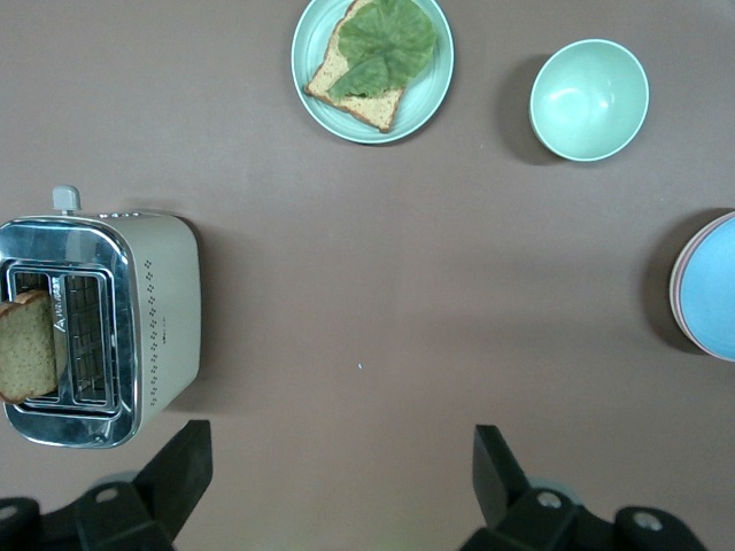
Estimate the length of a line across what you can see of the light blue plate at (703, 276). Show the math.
Actual size ≈ 15.4 cm
Edges: (702, 229), (702, 349)
Apparent size = 349 − 229 = 120 px
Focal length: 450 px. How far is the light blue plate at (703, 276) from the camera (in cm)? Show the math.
Distance = focal length × actual size / apparent size = 450 × 15.4 / 120 = 57.8 cm
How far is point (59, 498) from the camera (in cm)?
68.7
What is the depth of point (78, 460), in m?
0.67
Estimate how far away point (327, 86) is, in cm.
54.5
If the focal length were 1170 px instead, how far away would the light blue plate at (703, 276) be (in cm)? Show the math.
Distance = focal length × actual size / apparent size = 1170 × 15.4 / 120 = 150.2 cm
